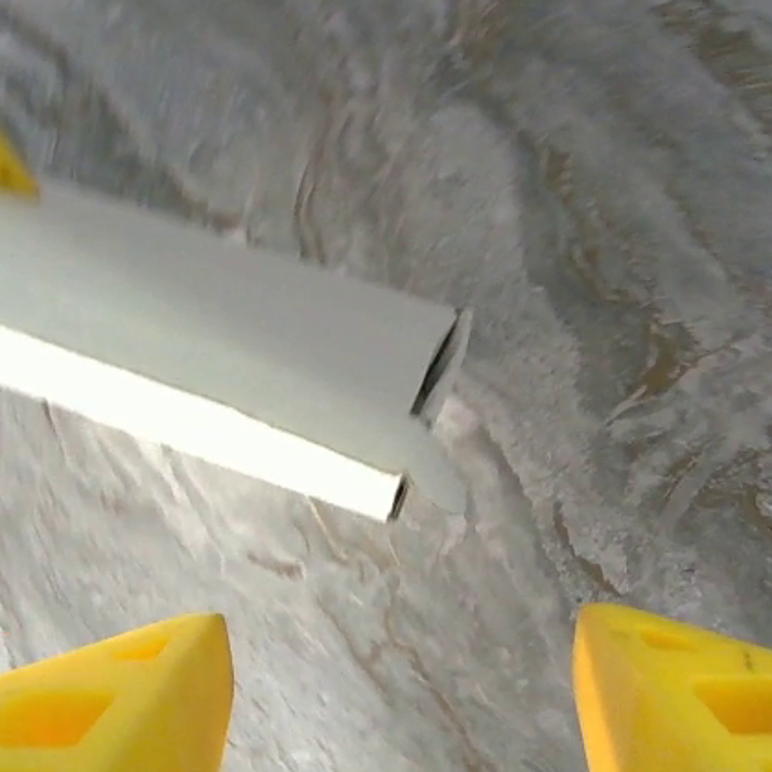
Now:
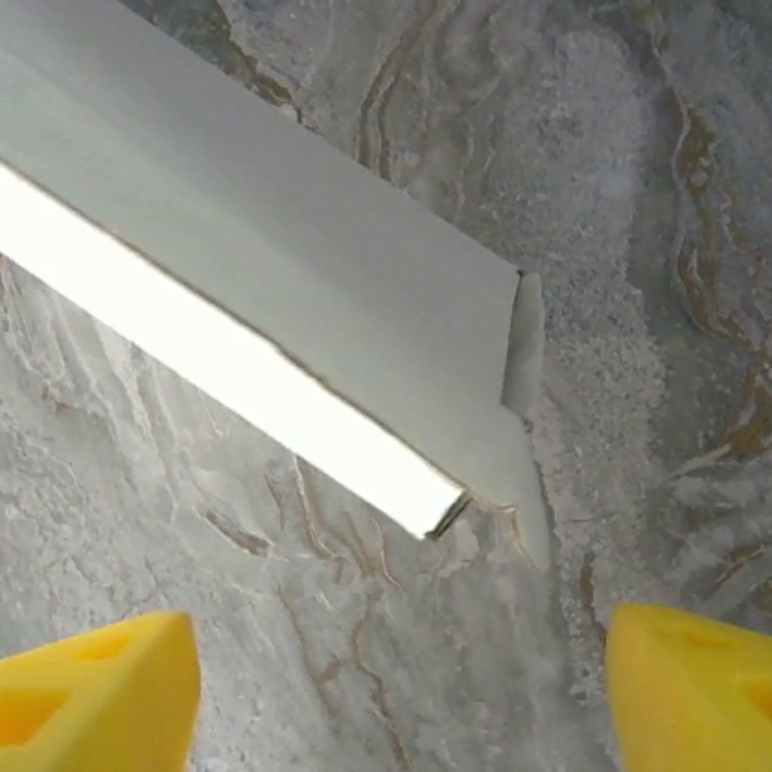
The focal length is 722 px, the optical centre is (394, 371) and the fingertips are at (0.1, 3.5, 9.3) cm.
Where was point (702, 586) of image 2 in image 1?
[654, 503]
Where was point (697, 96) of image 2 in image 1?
[546, 130]
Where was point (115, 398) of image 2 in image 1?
[157, 486]
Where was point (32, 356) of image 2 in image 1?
[87, 472]
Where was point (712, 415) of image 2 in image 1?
[624, 366]
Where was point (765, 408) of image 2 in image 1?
[666, 348]
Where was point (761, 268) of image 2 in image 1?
[632, 241]
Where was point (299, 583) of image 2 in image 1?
[332, 591]
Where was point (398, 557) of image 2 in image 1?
[405, 548]
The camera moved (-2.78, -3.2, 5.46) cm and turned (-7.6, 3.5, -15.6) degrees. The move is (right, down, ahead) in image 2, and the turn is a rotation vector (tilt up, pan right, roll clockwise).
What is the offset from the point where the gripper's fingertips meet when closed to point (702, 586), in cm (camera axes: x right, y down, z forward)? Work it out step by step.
In image 1: (654, 503)
Lens distortion: small
Without the rotation = (654, 503) rotated by (7.6, -3.5, 15.6) degrees = (571, 462)
Shift in x = 571 - 702 = -131 px
Pixels from centre = 571 - 394 = 177 px
Depth = (focal length * move right - pixels from centre * move ahead) / shift = (722 * (-2.78) - 177 * 5.46) / (-131) = (-2007.16 - 966.42) / (-131) = -2973.58 / (-131) = 22.7 cm
Right of the camera = (x - centre x) * depth / focal length = (702 - 394) * 22.7 / 722 = 9.7 cm
Down from the camera = (y - centre y) * depth / focal length = (586 - 371) * 22.7 / 722 = 6.8 cm
From the fingertips = (right, down, depth) - fingertips = (9.7, 6.8, 22.7) - (0.1, 3.5, 9.3) = (9.6, 3.3, 13.4) cm
Would the fingertips close on that exact spot? no
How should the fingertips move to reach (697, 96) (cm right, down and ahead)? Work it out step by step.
In image 1: (546, 130)
Lens distortion: small
Without the rotation = (546, 130) rotated by (7.6, -3.5, 15.6) degrees = (582, 70)
Shift in x = 582 - 697 = -115 px
Pixels from centre = 582 - 394 = 188 px
Depth = (focal length * move right - pixels from centre * move ahead) / shift = (722 * (-2.78) - 188 * 5.46) / (-115) = (-2007.16 - 1026.48) / (-115) = -3033.64 / (-115) = 26.4 cm
Right of the camera = (x - centre x) * depth / focal length = (697 - 394) * 26.4 / 722 = 11.1 cm
Down from the camera = (y - centre y) * depth / focal length = (96 - 371) * 26.4 / 722 = -10.1 cm
From the fingertips = (right, down, depth) - fingertips = (11.1, -10.1, 26.4) - (0.1, 3.5, 9.3) = (11.0, -13.6, 17.1) cm
Would the fingertips close on that exact spot? no
